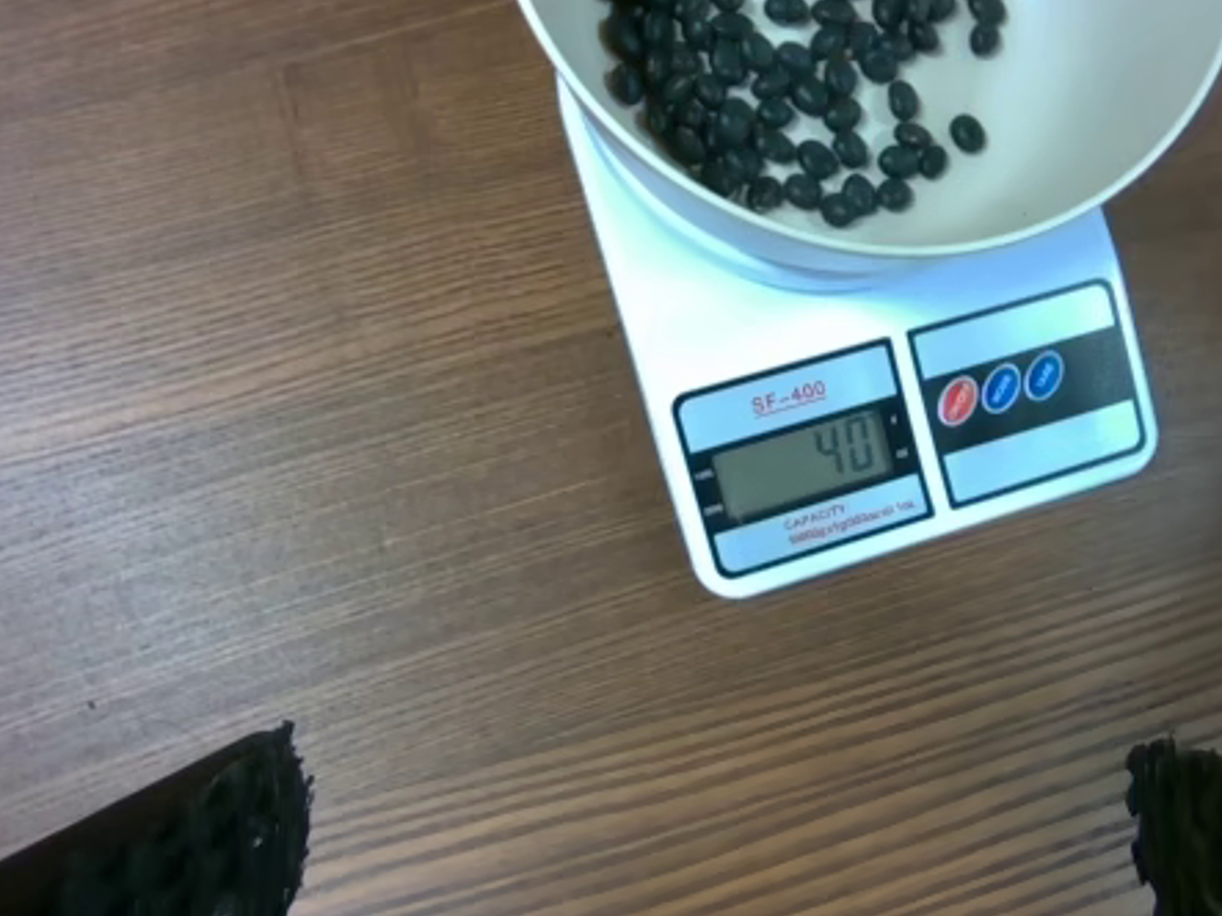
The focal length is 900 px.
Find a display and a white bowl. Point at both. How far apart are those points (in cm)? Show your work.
Display: pixel (823, 456), depth ≈ 26.4 cm
White bowl: pixel (1085, 95), depth ≈ 23.2 cm
Difference in the image plane ≈ 11.5 cm
Depth difference = 26.4 − 23.2 = 3.2 cm
Total distance = √(difference in the image plane² + depth difference²) = √(11.5² + 3.2²) = 11.9 cm
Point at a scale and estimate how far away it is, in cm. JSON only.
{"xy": [889, 409], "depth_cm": 26.6}
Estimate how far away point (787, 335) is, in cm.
26.0
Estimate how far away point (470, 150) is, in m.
0.276
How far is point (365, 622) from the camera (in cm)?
26.3
